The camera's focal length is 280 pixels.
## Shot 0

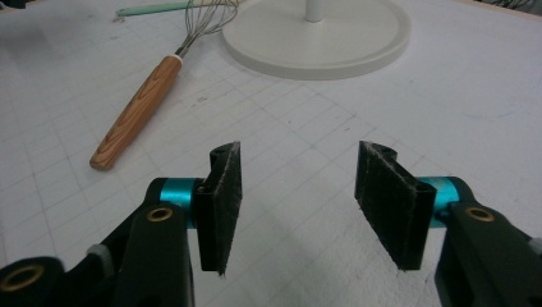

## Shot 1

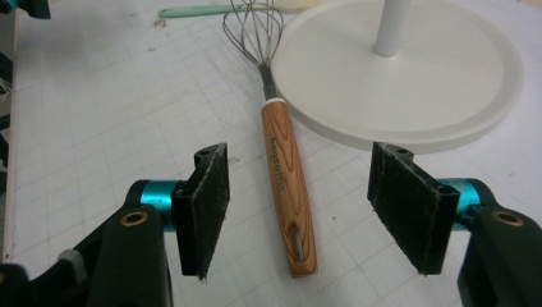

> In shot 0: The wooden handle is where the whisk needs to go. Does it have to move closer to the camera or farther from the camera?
closer
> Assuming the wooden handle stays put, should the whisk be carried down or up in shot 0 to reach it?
down
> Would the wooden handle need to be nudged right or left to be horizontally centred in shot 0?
right
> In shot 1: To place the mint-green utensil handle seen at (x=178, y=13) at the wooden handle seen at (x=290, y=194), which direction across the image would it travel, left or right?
right
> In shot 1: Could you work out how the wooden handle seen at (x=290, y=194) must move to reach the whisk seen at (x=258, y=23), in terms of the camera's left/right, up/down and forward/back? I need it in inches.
left: 1.0, up: 6.8, forward: 5.9
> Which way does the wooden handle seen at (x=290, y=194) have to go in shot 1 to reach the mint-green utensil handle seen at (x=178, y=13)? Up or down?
up
